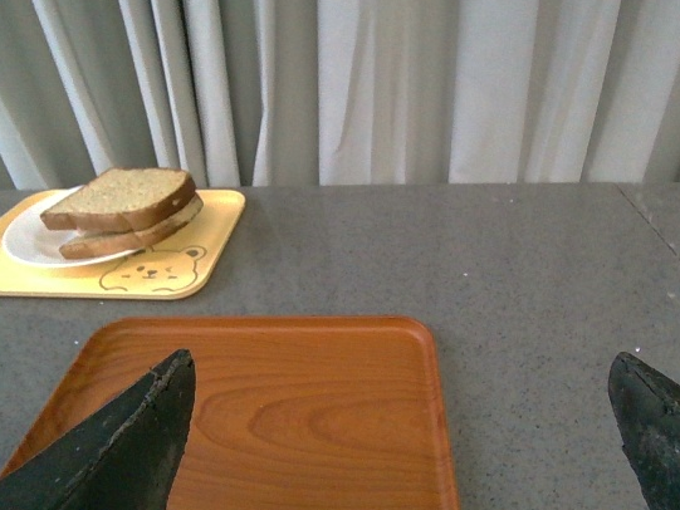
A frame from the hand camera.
the surface at (461, 333) distance from lens (mm): 454
the surface at (529, 364) to the surface at (410, 490) straight line (mm): 158
the surface at (427, 189) → the surface at (116, 101) length (mm): 445
the surface at (427, 189) depth from viewpoint (mm): 701
